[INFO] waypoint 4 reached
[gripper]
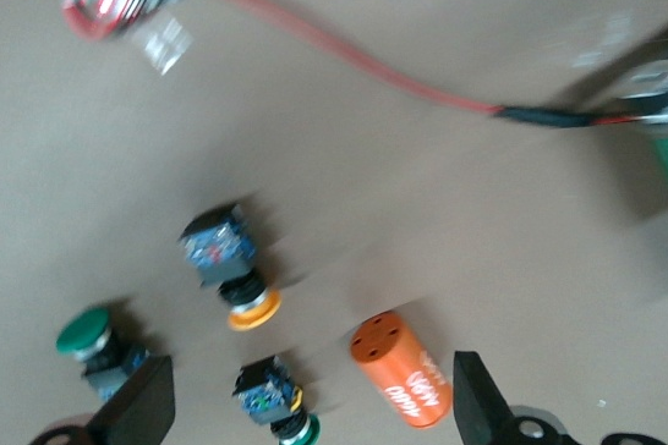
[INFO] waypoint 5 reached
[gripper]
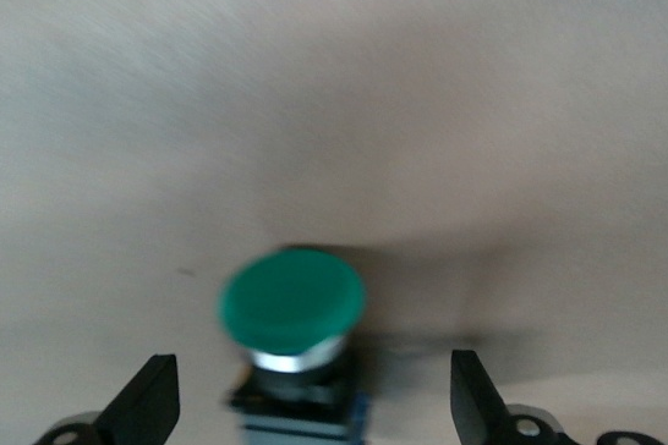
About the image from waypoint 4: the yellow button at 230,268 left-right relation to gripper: Left.
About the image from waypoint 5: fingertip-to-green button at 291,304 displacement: 0.1 inches left; 1.4 inches up; 1.6 inches back.
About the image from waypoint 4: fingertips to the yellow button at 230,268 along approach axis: 5.5 inches.
